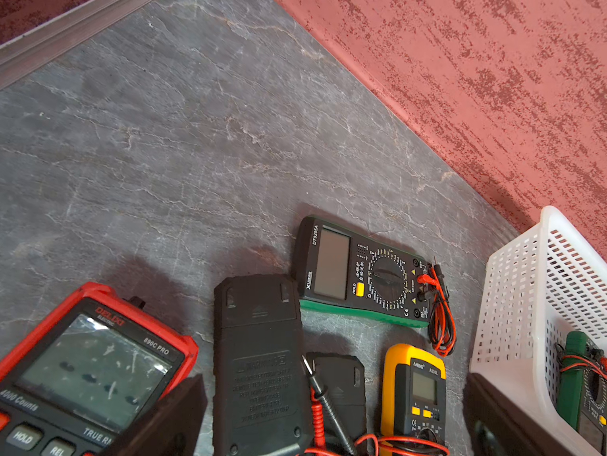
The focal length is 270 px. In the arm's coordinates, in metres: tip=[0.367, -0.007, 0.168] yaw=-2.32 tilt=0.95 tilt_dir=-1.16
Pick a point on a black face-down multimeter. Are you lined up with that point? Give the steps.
Black face-down multimeter: at (258, 372)
Going straight down, the gripper lands at: (253, 369)
Offset right in the picture ≈ 0.003 m
Offset up in the picture ≈ -0.002 m
Picture right, in the arm's axes = (cos(yaw), sin(yaw)) = (cos(-2.32), sin(-2.32)) = (-0.681, -0.732)
Picture up, in the arm's axes = (-sin(yaw), cos(yaw)) = (0.732, -0.681)
Move = offset right × picture right + offset up × picture up = 0.003 × (-0.681, -0.732) + (-0.002) × (0.732, -0.681) = (-0.004, -0.001) m
New position = tip + move = (0.367, -0.007) + (-0.004, -0.001) = (0.363, -0.008) m
Length of the move = √((-0.004)² + (-0.001)²) = 0.004 m
Lined up (within 0.02 m)? 0.004 < 0.02, so yes
